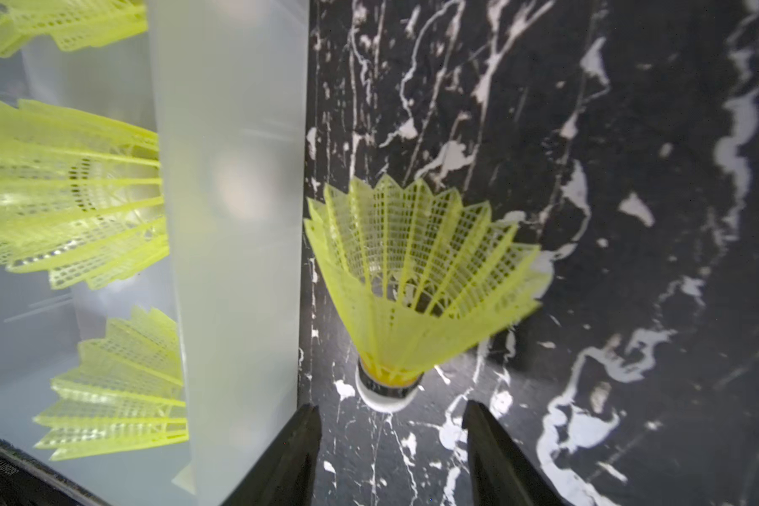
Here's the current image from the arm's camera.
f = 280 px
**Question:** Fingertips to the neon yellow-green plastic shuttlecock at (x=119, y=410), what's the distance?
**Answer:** around 11.0 cm

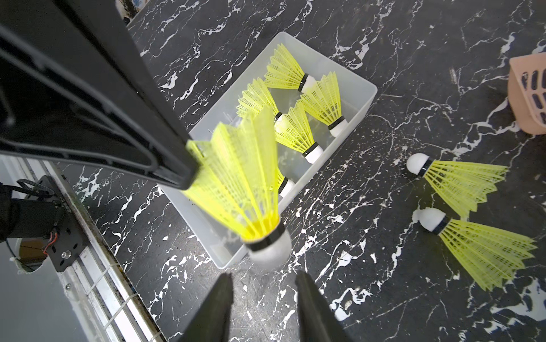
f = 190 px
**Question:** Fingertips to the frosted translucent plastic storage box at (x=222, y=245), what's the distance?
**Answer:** around 21.1 cm

